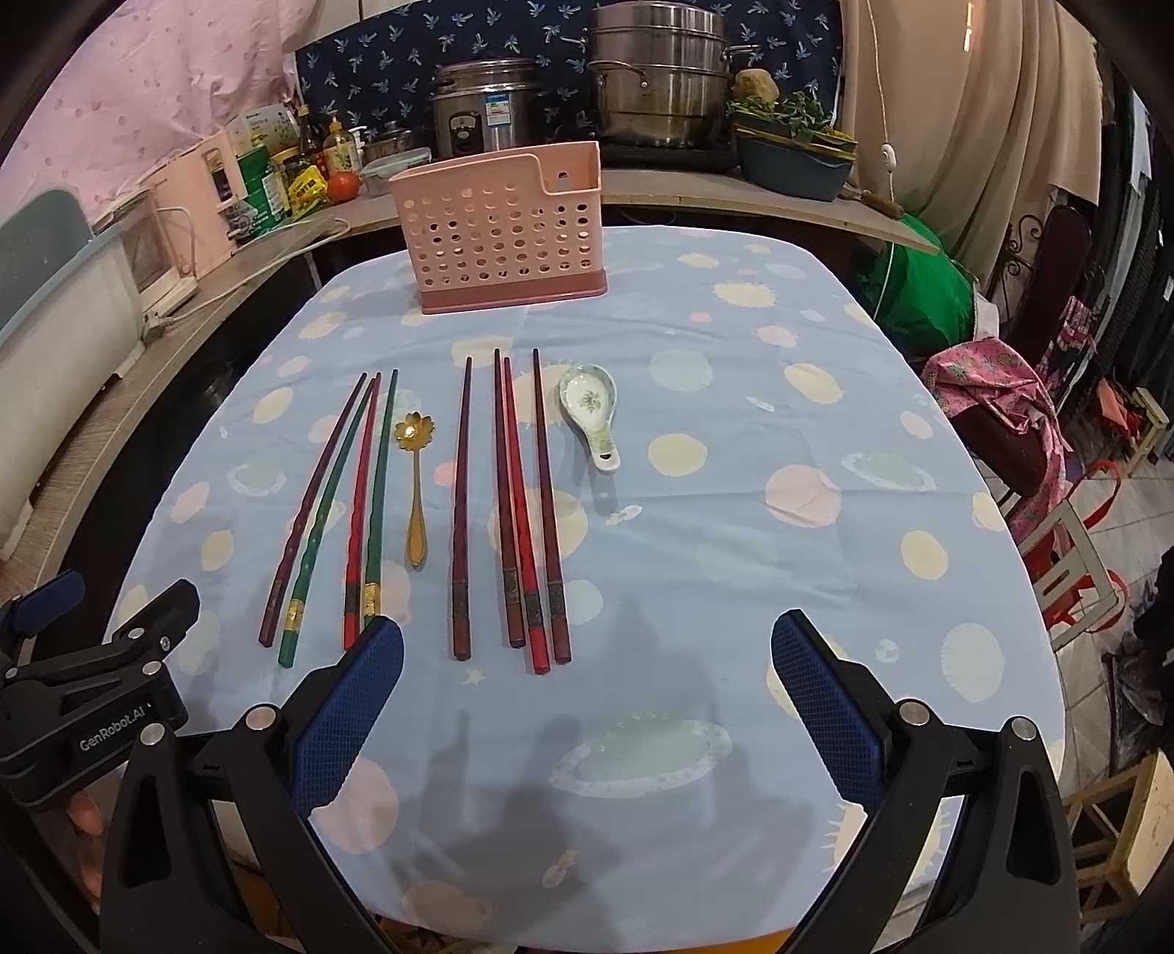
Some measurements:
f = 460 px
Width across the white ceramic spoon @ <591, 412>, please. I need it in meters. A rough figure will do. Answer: I'd estimate 0.03 m.
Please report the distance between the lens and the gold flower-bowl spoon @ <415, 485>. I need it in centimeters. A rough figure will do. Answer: 27 cm or so.
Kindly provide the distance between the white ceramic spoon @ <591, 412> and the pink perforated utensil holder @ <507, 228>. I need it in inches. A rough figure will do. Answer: roughly 8 in
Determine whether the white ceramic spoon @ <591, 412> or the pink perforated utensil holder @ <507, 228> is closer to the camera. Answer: The white ceramic spoon, by the look of it.
